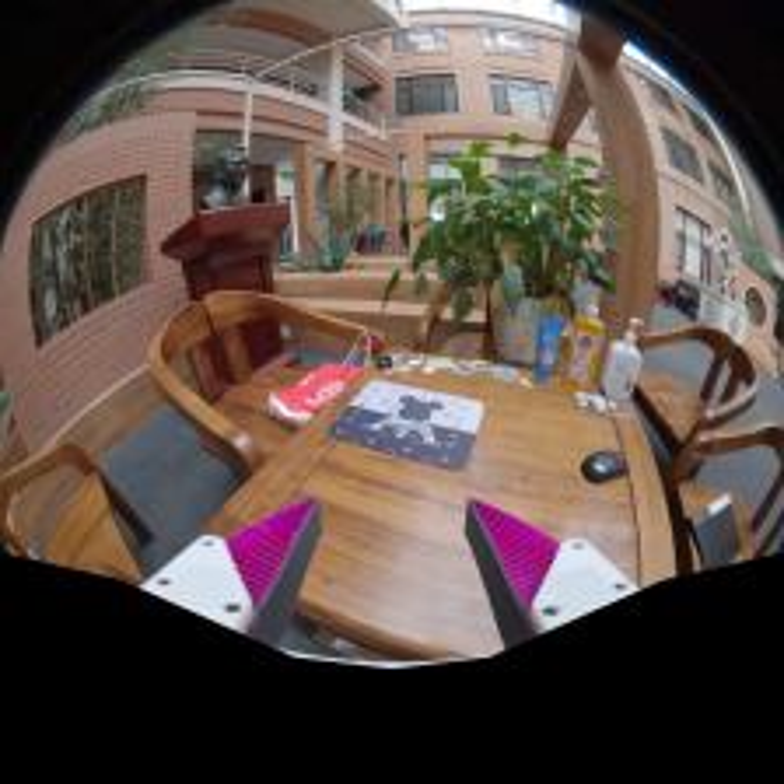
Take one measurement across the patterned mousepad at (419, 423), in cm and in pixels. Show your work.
Actual size ≈ 24.9 cm
Edges: (347, 406), (472, 437)
Apparent size = √((472 - 347)² + (437 - 406)²) = 129 px
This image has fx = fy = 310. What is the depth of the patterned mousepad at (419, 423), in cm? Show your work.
Depth = focal length × actual size / apparent size = 310 × 24.9 / 129 = 59.8 cm
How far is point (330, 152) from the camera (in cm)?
465.7
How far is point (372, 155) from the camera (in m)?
5.949
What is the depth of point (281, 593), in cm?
8.5
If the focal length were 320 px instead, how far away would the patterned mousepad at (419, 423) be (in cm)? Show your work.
Depth = focal length × actual size / apparent size = 320 × 24.9 / 129 = 61.8 cm
